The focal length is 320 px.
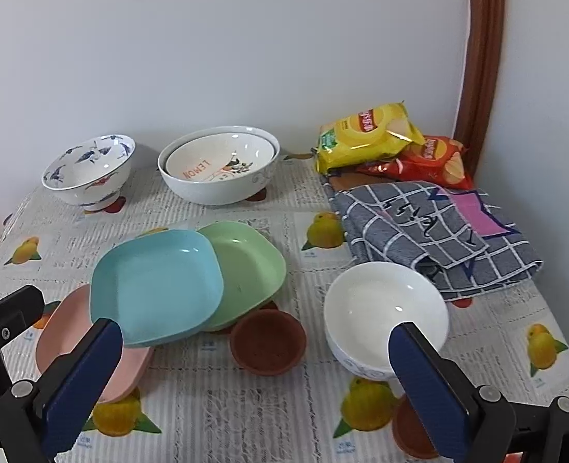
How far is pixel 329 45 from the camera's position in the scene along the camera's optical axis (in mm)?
508

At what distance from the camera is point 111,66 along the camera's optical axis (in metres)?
0.466

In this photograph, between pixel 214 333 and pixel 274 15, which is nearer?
pixel 214 333

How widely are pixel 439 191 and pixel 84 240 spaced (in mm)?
548

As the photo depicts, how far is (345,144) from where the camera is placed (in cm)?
50.5

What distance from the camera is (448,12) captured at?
47.0 cm

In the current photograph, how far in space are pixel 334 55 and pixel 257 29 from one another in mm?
148

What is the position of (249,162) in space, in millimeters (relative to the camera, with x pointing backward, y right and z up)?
(-557, -61, 122)

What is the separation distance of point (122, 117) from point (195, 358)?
1.553 ft

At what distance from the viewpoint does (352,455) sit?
230 mm

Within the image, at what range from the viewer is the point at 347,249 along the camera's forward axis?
42.6 centimetres

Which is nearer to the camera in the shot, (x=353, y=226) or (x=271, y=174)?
(x=353, y=226)

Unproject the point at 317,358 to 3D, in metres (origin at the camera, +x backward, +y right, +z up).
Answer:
(-0.308, 0.036, -0.129)

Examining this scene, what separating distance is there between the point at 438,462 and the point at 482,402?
0.241 m

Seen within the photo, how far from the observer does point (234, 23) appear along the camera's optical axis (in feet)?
1.512

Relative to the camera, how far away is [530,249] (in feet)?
1.142

